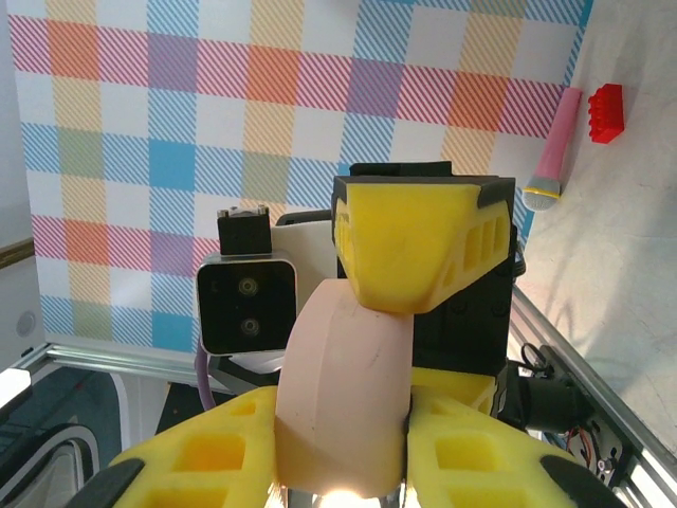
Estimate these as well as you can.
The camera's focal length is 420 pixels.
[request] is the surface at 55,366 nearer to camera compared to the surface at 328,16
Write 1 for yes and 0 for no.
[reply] 0
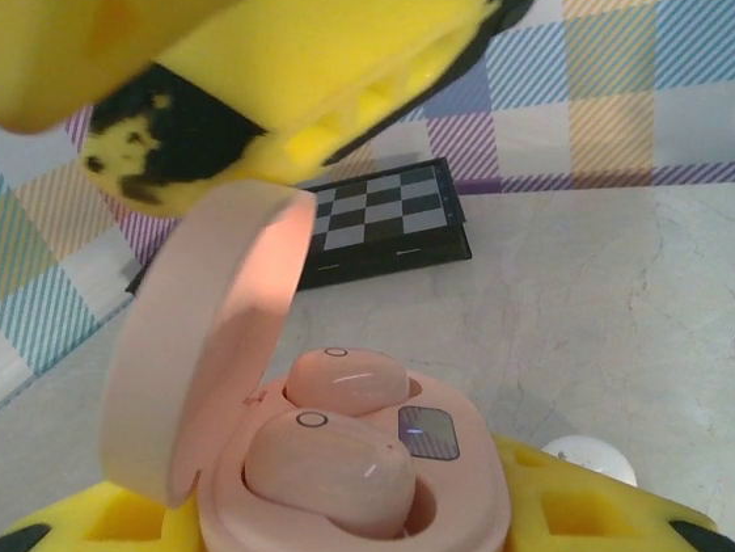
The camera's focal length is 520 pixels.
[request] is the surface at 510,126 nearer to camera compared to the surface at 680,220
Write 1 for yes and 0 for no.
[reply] 0
